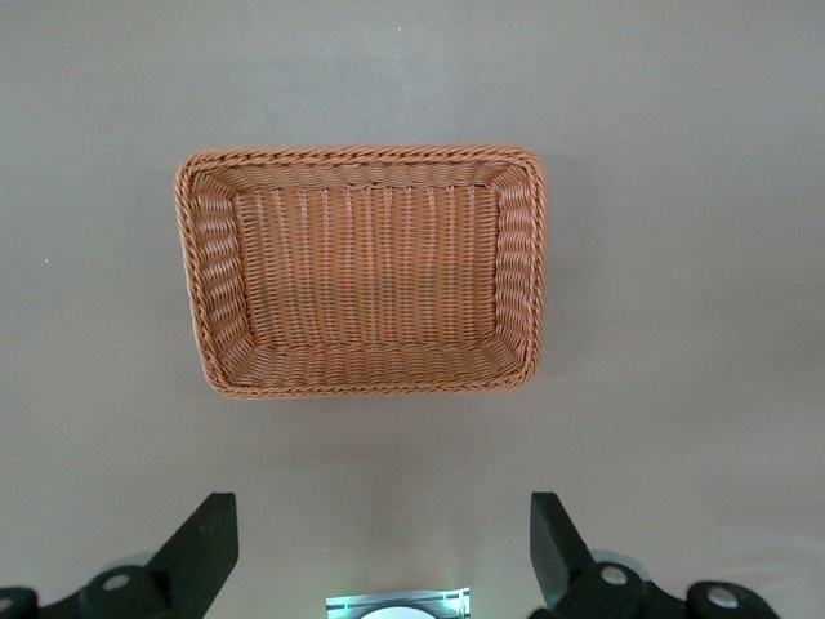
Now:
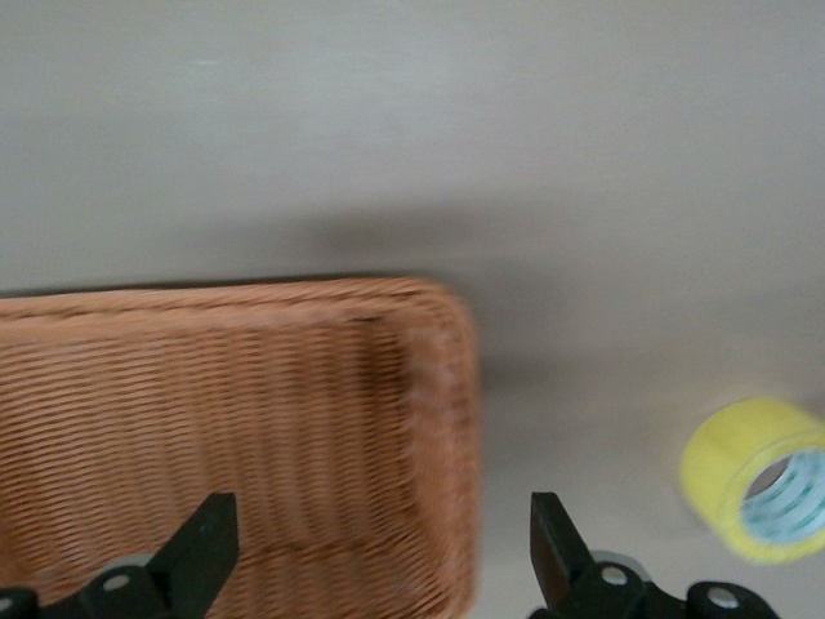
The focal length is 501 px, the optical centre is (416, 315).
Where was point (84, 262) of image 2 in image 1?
[312, 142]
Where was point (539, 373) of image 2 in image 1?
[579, 230]
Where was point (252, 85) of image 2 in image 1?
[421, 39]
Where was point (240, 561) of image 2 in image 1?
[386, 348]
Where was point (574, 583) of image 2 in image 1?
on the gripper
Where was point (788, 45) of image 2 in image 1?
[736, 23]
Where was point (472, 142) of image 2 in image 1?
[544, 77]
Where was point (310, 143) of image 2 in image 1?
[450, 74]
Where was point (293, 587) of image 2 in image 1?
[418, 362]
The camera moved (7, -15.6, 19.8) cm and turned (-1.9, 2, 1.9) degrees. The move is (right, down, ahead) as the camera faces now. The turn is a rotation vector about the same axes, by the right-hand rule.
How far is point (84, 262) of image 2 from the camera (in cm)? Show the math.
Same point in image 1: (312, 142)
Lens distortion: small
Corrected for the turn = (312, 142) rotated by (1.9, -2, -1.9) degrees = (286, 126)
Disparity in x = 286 - 84 = 202 px
Pixels from centre = 286 - 416 = -130 px
Depth = (focal length · move right - pixels from centre · move ahead) / disparity = (501 · 7 - (-130) · 19.8) / 202 = (3507 - (-2574)) / 202 = 6081 / 202 = 30.1 cm
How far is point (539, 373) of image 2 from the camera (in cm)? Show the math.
Same point in image 1: (579, 230)
Lens distortion: small
Corrected for the turn = (579, 230) rotated by (1.9, -2, -1.9) degrees = (558, 209)
Disparity in y = 209 - 373 = -164 px
Pixels from centre = 209 - 315 = -106 px
Depth = (focal length · move down - pixels from centre · move ahead) / disparity = (501 · (-15.6) - (-106) · 19.8) / (-164) = (-7815.6 - (-2098.8)) / (-164) = -5716.8 / (-164) = 34.9 cm
